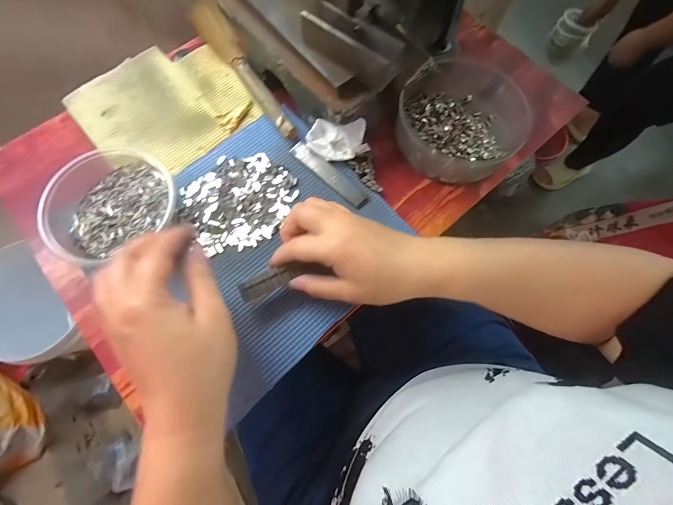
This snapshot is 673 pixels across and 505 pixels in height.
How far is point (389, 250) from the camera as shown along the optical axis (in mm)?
240

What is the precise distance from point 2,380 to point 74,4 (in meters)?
0.743

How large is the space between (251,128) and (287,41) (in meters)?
0.100

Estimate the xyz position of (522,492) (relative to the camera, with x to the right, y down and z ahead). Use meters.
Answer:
(0.100, 0.129, 0.166)

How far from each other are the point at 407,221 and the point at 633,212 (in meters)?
0.900

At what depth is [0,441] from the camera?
2.079 ft

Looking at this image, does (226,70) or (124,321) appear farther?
(226,70)

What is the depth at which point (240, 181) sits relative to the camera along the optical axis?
32.3cm

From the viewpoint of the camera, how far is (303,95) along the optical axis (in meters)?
0.312

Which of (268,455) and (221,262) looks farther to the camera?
(268,455)

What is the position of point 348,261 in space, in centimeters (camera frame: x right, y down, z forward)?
(0.9, 0.7, 23.3)

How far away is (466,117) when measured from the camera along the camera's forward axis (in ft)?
1.205

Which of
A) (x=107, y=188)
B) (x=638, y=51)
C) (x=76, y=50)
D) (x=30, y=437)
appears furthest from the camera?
(x=638, y=51)

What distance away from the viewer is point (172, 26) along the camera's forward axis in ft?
1.714

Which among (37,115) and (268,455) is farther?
(37,115)

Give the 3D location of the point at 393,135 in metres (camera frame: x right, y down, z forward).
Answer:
(0.067, -0.137, 0.362)

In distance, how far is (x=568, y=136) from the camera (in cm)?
122.6

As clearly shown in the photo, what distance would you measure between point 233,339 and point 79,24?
22.87 inches

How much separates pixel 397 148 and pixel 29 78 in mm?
574

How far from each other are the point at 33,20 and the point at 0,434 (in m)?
0.778

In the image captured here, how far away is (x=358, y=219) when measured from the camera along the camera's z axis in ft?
0.876

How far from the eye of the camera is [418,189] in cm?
34.4

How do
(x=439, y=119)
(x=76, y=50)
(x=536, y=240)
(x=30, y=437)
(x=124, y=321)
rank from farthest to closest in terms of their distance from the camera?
1. (x=30, y=437)
2. (x=76, y=50)
3. (x=439, y=119)
4. (x=536, y=240)
5. (x=124, y=321)
